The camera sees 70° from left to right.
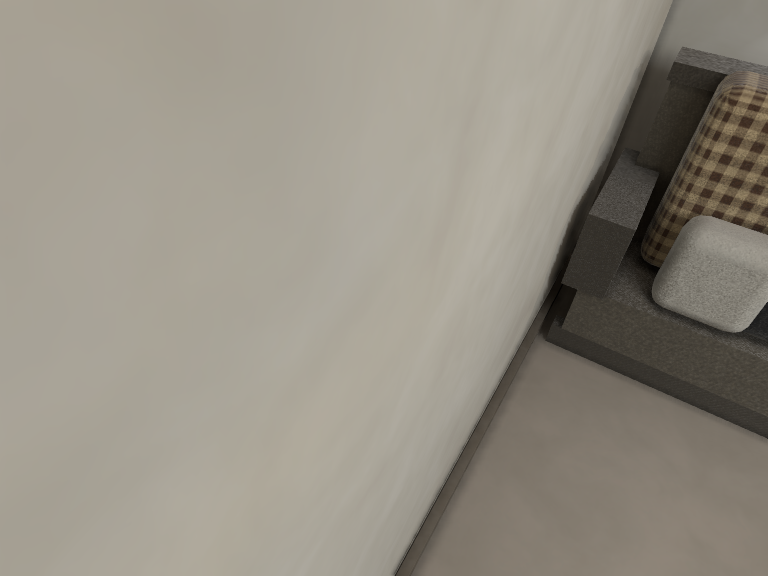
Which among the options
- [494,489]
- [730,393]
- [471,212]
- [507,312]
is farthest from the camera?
[730,393]

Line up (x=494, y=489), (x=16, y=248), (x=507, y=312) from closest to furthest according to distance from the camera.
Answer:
(x=16, y=248), (x=507, y=312), (x=494, y=489)

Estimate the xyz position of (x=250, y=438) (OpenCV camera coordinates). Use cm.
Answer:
(-12.0, 13.6, 49.2)

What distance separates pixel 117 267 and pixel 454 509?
2139 millimetres

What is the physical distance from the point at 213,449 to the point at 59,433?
16.4 centimetres

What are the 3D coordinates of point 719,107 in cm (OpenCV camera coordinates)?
(131.8, -70.9, 214.4)

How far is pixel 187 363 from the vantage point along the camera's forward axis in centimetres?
36.4

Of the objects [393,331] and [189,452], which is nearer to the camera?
[189,452]

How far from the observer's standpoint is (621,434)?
249.2 centimetres

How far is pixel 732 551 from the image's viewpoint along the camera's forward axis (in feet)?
7.00

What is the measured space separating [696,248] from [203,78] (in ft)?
7.84

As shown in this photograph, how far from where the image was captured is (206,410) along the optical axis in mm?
408

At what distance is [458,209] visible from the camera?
79.1cm

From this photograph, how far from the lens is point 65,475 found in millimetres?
305

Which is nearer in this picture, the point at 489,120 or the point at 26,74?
the point at 26,74

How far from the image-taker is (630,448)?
8.009 ft

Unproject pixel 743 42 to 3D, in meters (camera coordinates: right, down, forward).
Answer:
(1.704, -1.164, 2.587)

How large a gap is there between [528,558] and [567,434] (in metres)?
0.62

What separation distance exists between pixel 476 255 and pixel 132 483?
768mm

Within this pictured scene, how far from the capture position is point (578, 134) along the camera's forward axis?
159.2cm

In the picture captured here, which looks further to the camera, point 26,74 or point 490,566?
point 490,566

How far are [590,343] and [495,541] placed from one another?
3.708 ft

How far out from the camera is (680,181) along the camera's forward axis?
7.804 ft
